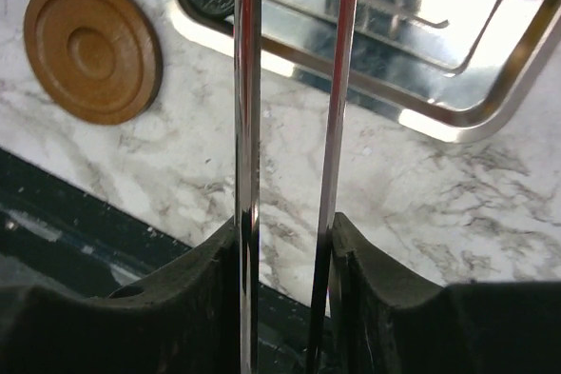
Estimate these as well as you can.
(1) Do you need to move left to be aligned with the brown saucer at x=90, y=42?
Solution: Yes
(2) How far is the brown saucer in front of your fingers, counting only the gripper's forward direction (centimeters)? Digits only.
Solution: 17.7
